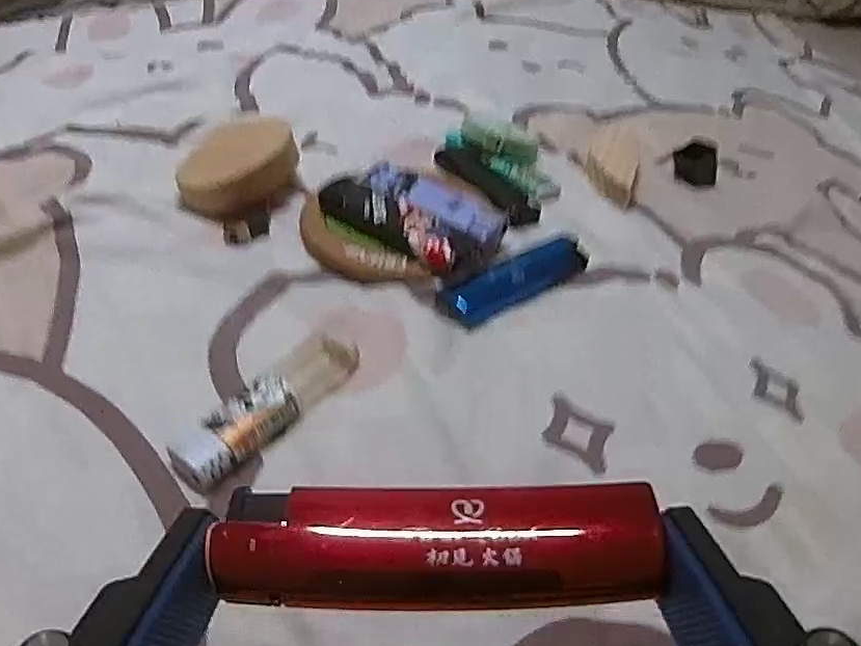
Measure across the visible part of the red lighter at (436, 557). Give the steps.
Actual size ≈ 2.1 cm
Edges: (436, 488), (437, 610)
Apparent size = √((437 - 436)² + (610 - 488)²) = 122 px
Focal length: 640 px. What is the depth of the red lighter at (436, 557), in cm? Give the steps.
Depth = focal length · actual size / apparent size = 640 · 2.1 / 122 = 11.0 cm
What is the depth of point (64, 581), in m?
0.16
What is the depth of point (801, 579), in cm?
18.1
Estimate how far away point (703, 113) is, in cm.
48.0
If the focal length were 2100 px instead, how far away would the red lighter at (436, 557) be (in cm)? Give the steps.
Depth = focal length · actual size / apparent size = 2100 · 2.1 / 122 = 36.1 cm
